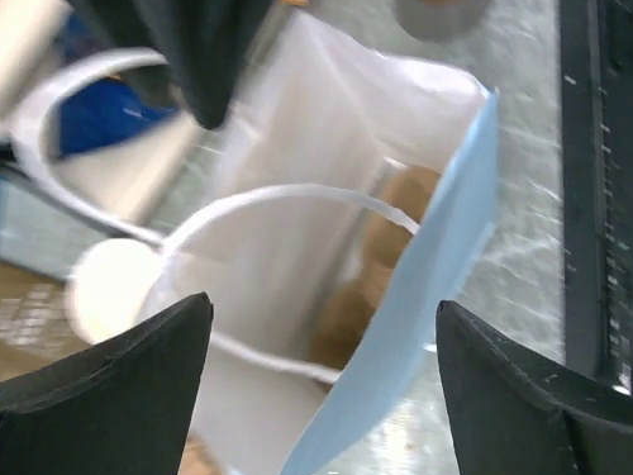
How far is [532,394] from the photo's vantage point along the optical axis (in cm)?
7.8

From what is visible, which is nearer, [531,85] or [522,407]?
[522,407]

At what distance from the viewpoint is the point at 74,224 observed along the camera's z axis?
61.9 centimetres

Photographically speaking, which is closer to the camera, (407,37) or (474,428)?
(474,428)

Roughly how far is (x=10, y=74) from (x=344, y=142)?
0.840 ft

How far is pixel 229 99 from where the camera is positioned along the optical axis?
19.0cm

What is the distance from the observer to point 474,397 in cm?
10.5

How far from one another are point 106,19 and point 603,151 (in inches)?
17.06

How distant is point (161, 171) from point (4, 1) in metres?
0.215

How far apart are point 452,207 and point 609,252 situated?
10.38 inches

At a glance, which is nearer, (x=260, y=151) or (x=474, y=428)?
(x=474, y=428)

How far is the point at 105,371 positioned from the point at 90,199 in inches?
21.27

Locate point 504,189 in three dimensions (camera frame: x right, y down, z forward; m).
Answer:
(0.180, -0.046, 0.467)

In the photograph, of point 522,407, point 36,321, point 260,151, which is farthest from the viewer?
point 36,321

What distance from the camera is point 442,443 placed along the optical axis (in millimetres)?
440

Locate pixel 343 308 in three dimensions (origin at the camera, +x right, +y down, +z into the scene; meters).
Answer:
(0.025, 0.065, 0.456)

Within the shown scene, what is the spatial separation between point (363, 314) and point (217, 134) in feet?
0.902

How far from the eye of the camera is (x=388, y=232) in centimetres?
45.9

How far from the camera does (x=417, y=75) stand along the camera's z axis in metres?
0.254

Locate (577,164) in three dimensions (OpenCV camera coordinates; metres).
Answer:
(0.245, -0.069, 0.452)

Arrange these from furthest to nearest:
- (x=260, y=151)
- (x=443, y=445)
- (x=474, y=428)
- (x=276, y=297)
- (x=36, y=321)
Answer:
(x=36, y=321), (x=443, y=445), (x=276, y=297), (x=260, y=151), (x=474, y=428)

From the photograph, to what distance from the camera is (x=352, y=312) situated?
0.457 meters

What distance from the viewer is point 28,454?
0.216 feet
